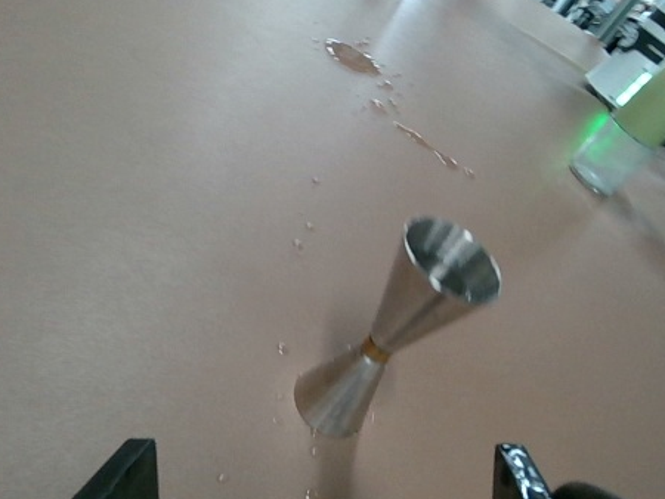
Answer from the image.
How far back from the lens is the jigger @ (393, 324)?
Approx. 24.3 cm.
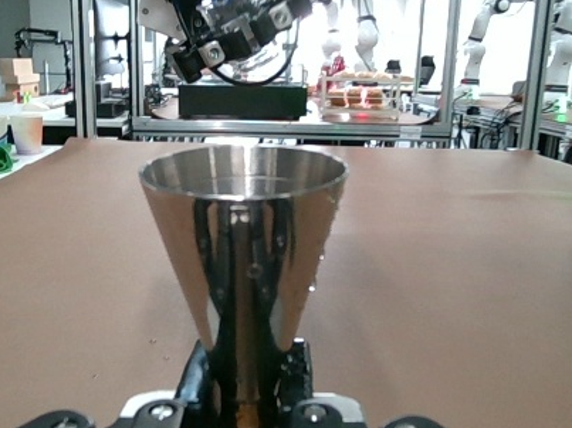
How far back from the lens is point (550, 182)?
Approx. 106.6 cm.
